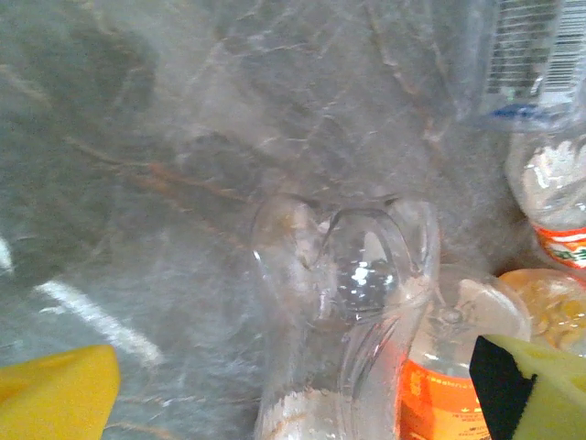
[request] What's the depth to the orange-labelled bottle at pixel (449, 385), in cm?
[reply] About 15.2 centimeters.
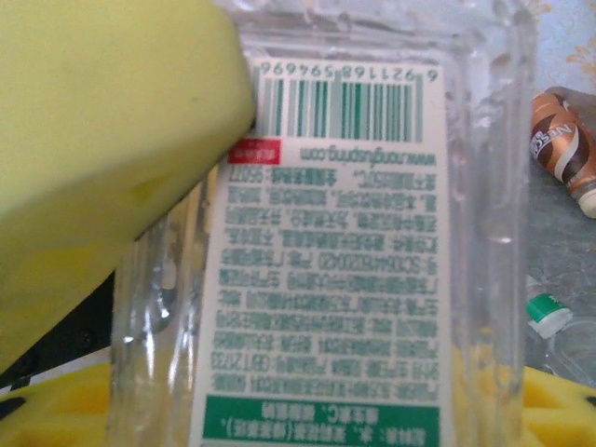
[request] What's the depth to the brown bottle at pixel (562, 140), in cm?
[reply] About 40.0 centimeters.
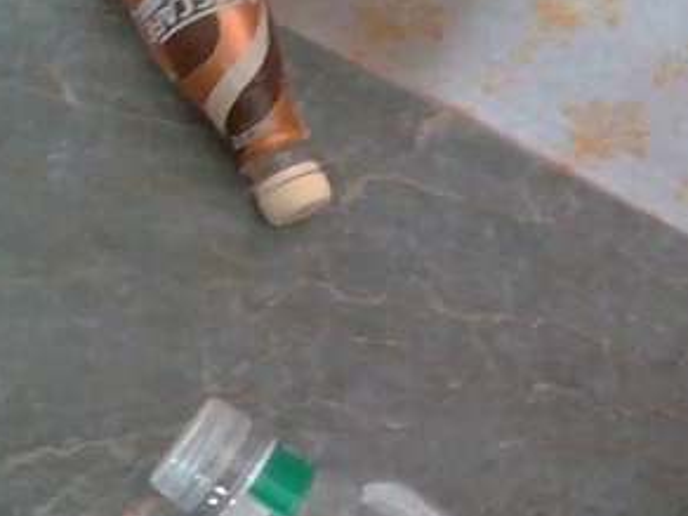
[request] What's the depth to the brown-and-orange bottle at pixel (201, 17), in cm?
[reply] About 41.9 centimeters.
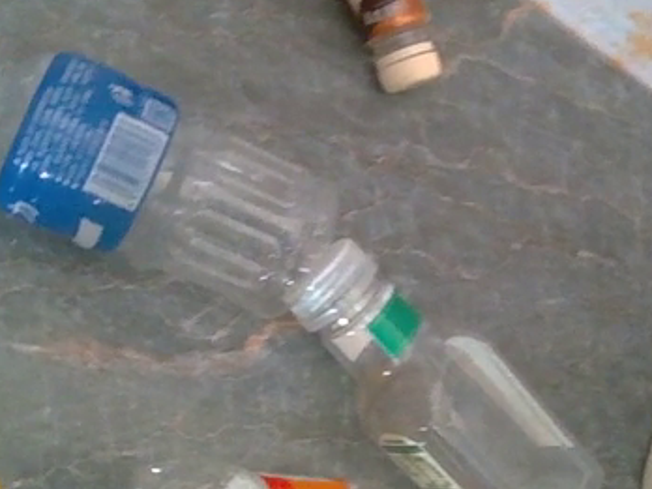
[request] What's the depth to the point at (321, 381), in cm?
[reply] About 33.9 centimeters.
